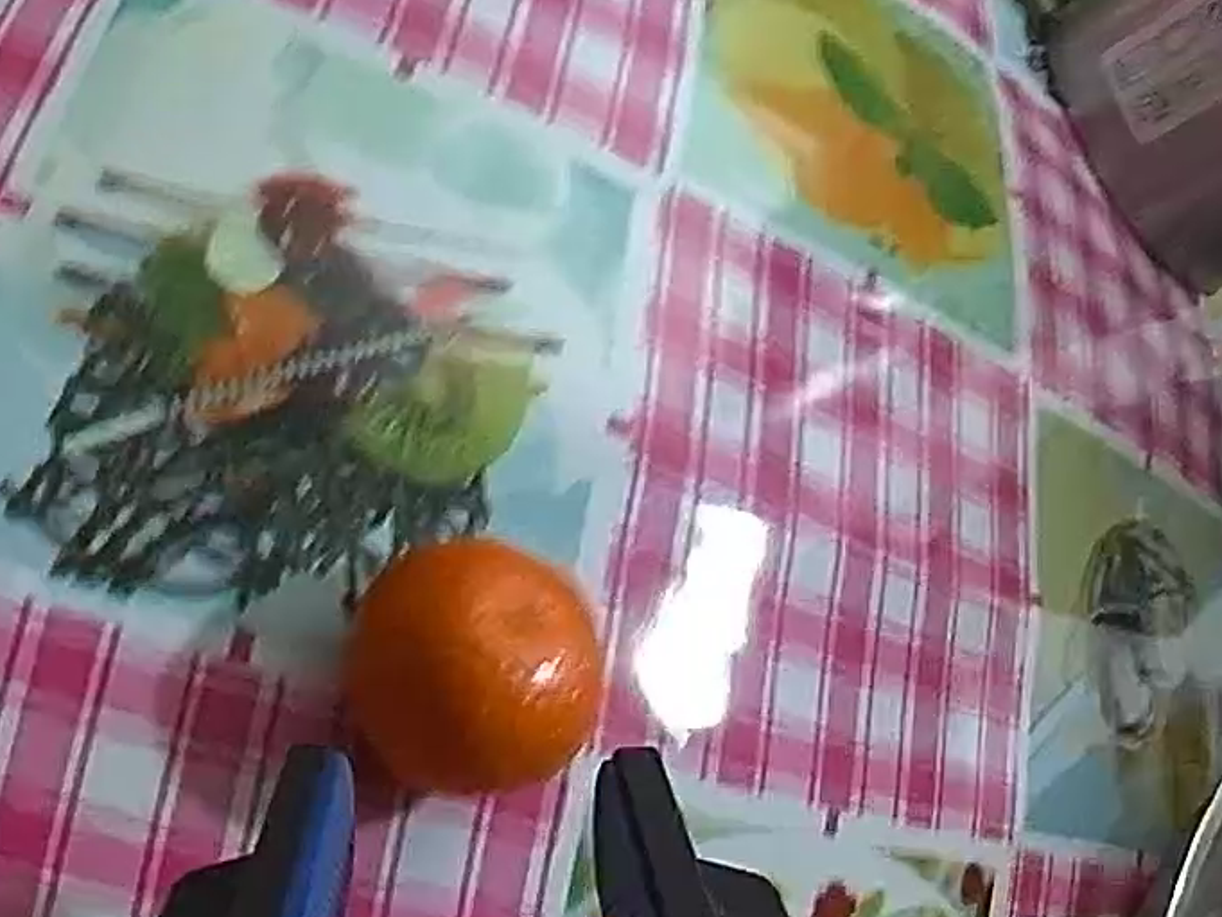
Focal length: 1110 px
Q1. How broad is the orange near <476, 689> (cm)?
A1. 4

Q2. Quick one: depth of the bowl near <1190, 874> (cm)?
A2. 21

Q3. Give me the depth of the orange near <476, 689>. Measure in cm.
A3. 15

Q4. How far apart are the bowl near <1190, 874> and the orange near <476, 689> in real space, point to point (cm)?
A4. 19

